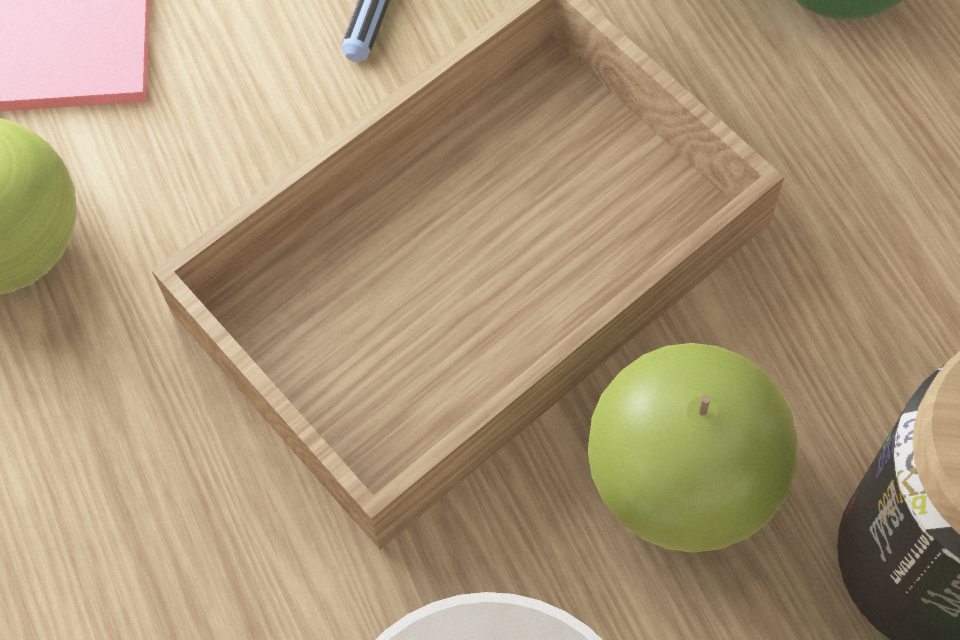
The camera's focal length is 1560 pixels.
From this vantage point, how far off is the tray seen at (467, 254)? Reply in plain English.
In this image, the depth of the tray seen at (467, 254) is roughly 55.4 centimeters.
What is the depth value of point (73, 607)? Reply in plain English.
Seen from the camera, point (73, 607) lies at a depth of 50.6 centimeters.
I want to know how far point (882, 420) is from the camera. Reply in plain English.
The camera sees point (882, 420) at a depth of 52.7 centimeters.
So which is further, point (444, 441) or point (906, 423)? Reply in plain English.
Given point (444, 441) and point (906, 423), the farther one from the lens is point (444, 441).
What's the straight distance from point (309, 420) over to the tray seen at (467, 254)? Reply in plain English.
Point (309, 420) and the tray seen at (467, 254) sit about 8.2 centimeters from each other.
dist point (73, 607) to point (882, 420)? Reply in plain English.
Going straight from point (73, 607) to point (882, 420) covers 27.5 centimeters.
